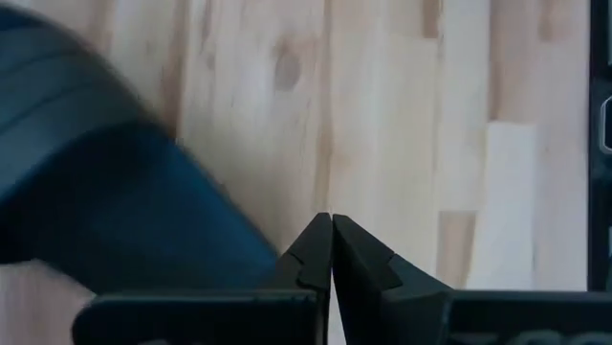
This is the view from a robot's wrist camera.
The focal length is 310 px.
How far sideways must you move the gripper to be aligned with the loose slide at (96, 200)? 136mm left or so.
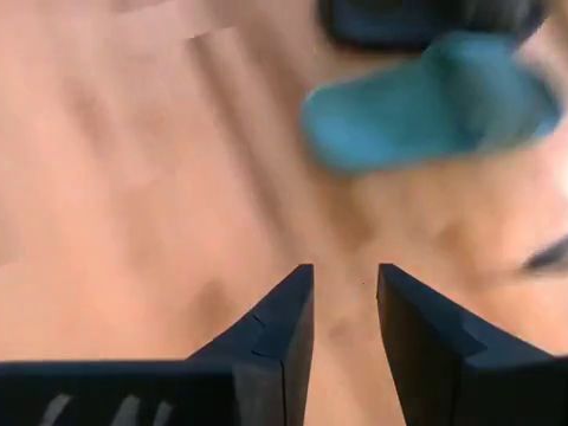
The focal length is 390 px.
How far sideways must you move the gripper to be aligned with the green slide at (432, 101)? 94mm right or so.
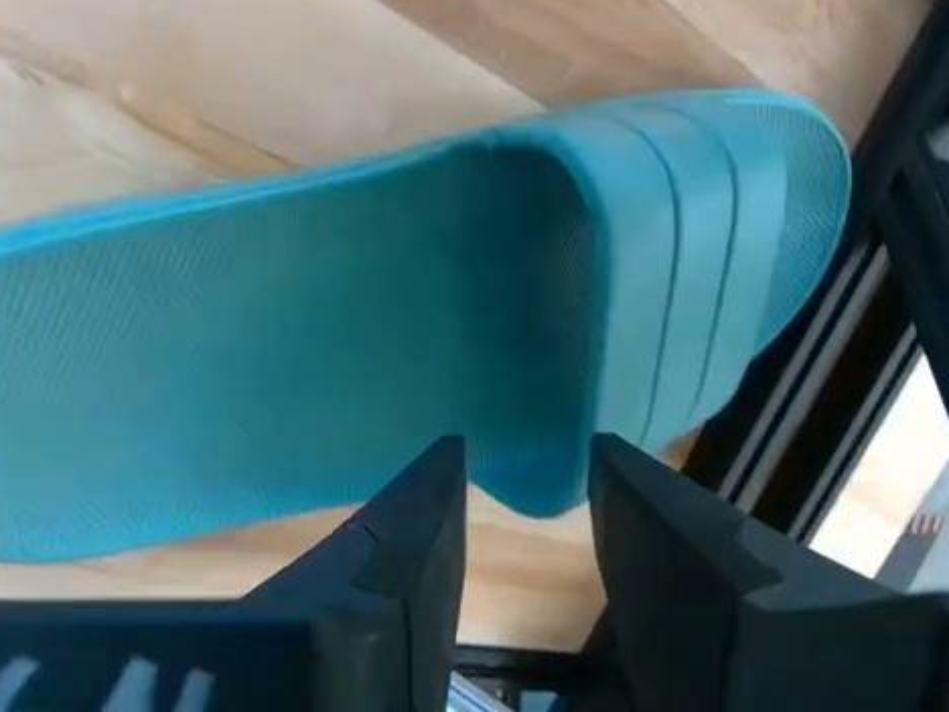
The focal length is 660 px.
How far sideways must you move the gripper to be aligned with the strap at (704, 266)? 41mm right or so.
